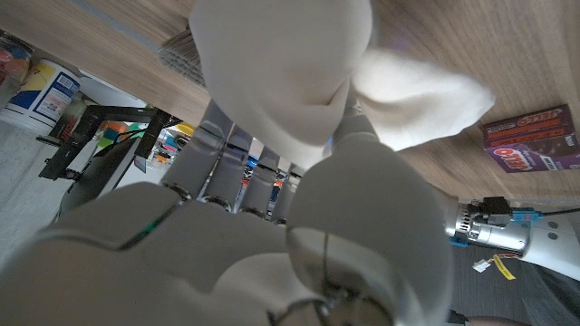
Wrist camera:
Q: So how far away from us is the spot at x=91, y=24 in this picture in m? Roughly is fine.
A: 0.33 m
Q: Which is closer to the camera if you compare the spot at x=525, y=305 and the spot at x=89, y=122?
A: the spot at x=89, y=122
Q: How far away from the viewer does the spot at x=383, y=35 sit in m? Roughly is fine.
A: 0.21 m
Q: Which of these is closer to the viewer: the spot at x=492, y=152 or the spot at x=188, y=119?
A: the spot at x=492, y=152
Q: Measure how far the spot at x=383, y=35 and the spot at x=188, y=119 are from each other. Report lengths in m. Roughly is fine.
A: 0.51 m
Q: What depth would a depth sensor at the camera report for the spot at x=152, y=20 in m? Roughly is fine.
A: 0.28 m
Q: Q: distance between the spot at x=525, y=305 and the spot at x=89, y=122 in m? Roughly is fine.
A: 2.40 m
